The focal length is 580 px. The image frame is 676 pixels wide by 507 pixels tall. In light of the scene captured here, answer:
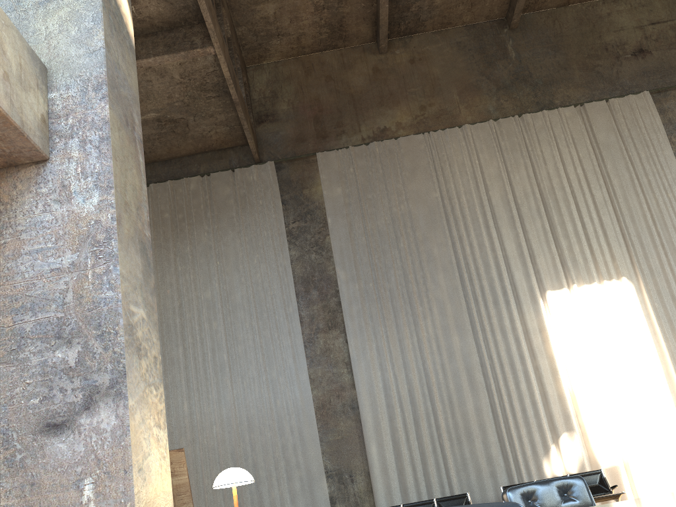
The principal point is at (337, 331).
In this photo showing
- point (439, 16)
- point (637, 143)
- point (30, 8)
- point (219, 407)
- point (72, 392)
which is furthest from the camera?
point (439, 16)

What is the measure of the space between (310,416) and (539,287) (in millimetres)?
5430

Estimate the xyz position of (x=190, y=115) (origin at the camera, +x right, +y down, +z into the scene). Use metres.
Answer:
(-3.14, -4.60, 12.35)

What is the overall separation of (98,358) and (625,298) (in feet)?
36.9

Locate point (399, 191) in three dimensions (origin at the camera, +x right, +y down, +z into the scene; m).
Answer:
(1.37, -3.12, 12.84)

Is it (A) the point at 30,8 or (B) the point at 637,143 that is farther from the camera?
(B) the point at 637,143

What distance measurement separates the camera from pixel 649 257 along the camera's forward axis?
39.4ft

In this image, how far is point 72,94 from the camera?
3783 millimetres

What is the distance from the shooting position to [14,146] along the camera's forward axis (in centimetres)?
348

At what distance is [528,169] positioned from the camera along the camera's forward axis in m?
12.8

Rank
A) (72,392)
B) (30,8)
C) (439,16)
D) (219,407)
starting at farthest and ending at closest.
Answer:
(439,16), (219,407), (30,8), (72,392)

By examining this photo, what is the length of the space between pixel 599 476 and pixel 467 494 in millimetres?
2310

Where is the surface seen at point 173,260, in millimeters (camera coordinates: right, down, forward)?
(-3582, -1562, 12669)

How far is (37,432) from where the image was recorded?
316 cm

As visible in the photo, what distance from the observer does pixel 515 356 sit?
11628mm

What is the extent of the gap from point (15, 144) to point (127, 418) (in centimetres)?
180

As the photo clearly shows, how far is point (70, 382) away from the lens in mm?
3230

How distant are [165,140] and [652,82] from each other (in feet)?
36.8

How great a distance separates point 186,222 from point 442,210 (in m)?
5.67

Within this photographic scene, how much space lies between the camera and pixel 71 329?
3317mm

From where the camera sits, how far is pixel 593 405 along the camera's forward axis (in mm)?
11263

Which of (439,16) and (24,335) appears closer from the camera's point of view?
(24,335)

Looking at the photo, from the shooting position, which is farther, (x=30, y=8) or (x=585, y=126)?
(x=585, y=126)
